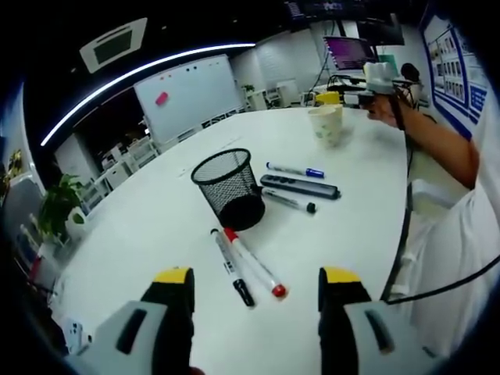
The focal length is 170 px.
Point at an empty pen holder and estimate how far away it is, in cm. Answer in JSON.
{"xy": [226, 187], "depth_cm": 20.1}
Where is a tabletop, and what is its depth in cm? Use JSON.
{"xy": [157, 226], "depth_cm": 32.0}
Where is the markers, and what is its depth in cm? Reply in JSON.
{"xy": [252, 262], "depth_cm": 18.2}
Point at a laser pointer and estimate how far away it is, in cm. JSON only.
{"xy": [300, 187], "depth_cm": 26.8}
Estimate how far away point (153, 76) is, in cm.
87.1
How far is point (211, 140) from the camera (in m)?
0.761
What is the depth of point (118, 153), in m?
3.473
